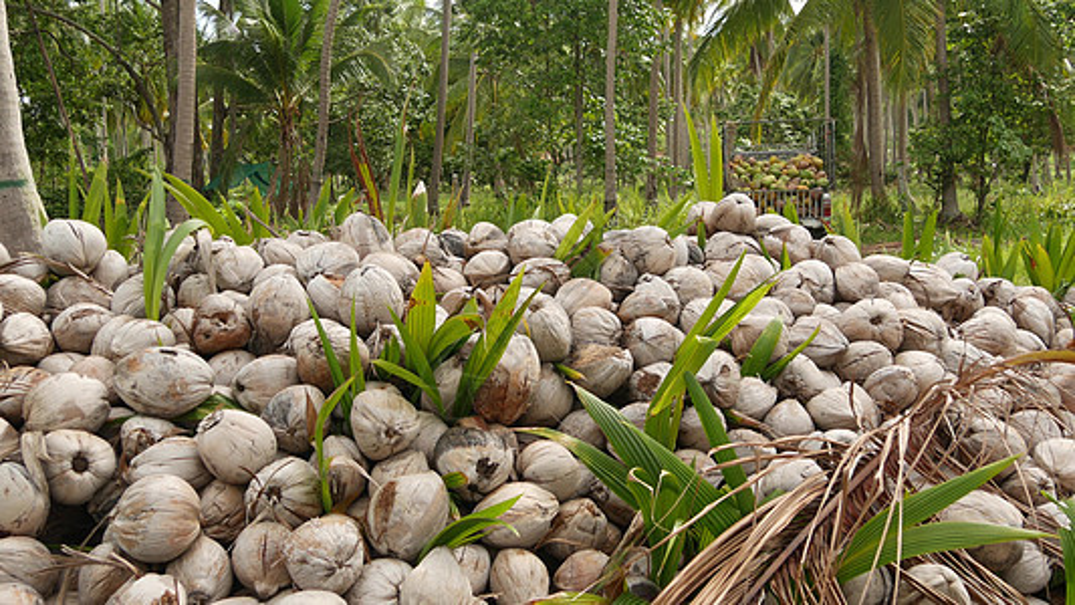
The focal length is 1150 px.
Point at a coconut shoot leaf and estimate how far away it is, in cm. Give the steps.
Location: (936, 543)
Edges: (842, 565), (1045, 533)
Size in the image = sqrt((1045 - 842)^2 + (565 - 533)^2) = 206 px
Actual size ≈ 46.9 cm
Depth = focal length * actual size / size in the image = 1150 * 46.9 / 206 = 261.8 cm
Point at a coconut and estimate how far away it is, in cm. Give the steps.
Location: (164, 382)
Edges: (115, 380), (212, 382)
Size in the image = sqrt((212 - 115)^2 + (382 - 380)^2) = 97 px
Actual size ≈ 23.5 cm
Depth = focal length * actual size / size in the image = 1150 * 23.5 / 97 = 278.6 cm
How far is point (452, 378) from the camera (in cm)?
285.3
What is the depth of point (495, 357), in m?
2.803
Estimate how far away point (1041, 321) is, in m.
3.242
